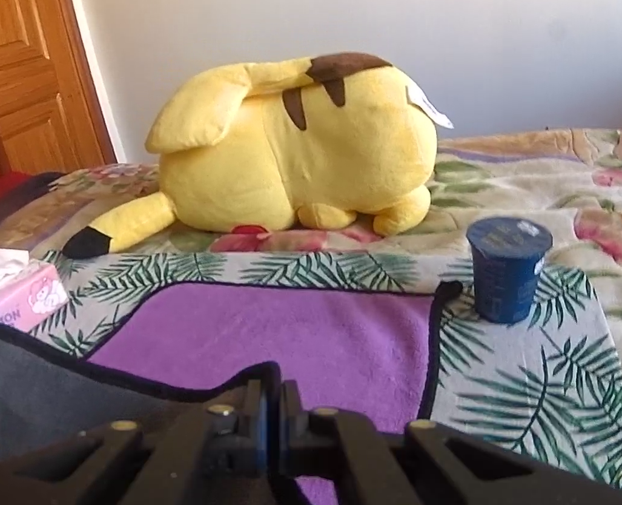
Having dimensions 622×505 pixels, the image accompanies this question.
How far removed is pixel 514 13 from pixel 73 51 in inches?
64.74

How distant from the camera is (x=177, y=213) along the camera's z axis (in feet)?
1.870

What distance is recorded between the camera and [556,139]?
2.171 ft

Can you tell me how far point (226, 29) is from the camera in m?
1.454

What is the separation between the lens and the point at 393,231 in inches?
20.88

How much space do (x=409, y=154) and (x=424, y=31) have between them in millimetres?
1026

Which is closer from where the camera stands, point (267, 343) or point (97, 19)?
point (267, 343)

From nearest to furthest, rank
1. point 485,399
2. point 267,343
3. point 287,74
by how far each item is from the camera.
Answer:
1. point 485,399
2. point 267,343
3. point 287,74

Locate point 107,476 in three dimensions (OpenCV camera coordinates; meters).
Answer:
(-0.033, 0.037, 0.062)

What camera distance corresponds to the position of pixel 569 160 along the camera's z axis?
616 millimetres

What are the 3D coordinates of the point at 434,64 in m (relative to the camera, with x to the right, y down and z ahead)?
(0.406, -0.609, 1.327)

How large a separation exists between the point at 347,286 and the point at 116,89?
1.713m

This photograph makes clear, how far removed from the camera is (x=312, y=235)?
1.755 ft

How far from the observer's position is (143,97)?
1.683m

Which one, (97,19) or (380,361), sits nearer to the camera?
(380,361)

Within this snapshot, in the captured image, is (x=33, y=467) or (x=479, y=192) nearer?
(x=33, y=467)

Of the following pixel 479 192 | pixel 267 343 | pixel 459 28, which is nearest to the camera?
pixel 267 343

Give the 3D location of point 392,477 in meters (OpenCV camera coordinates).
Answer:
(0.014, 0.036, 0.065)

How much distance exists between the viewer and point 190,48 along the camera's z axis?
152.6 centimetres

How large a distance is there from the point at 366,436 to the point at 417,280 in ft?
1.048

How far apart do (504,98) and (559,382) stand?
1287mm

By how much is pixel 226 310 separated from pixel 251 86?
29.9cm

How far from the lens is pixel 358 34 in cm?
135.0
